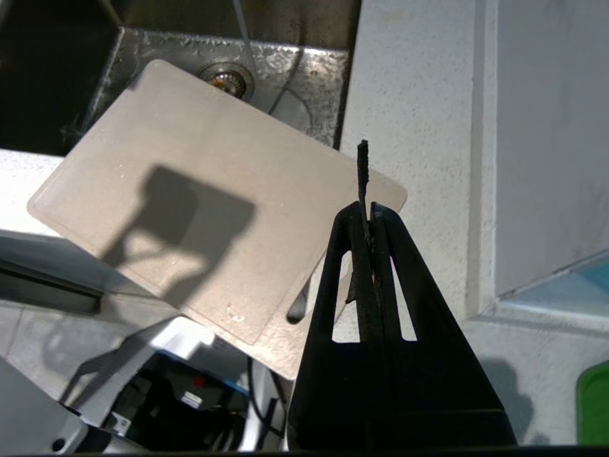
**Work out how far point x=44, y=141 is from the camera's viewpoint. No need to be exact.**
755 mm

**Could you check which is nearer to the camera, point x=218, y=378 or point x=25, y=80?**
point x=25, y=80

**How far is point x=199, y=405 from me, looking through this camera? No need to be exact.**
1134 mm

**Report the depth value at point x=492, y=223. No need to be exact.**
449 mm

